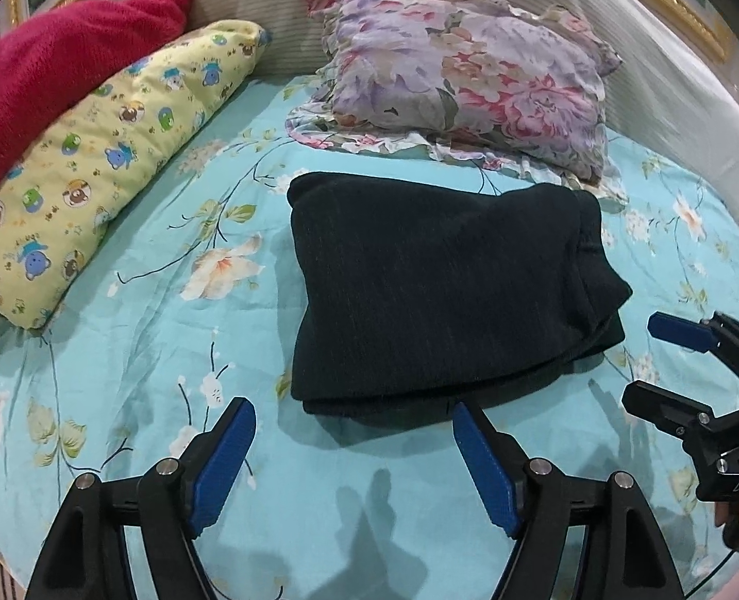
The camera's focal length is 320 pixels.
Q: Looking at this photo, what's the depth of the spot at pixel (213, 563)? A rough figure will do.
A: About 117 millimeters from the camera.
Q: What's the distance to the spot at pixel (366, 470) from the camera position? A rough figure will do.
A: Close to 162 millimeters.
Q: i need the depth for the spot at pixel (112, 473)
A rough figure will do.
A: That's 131 millimeters.
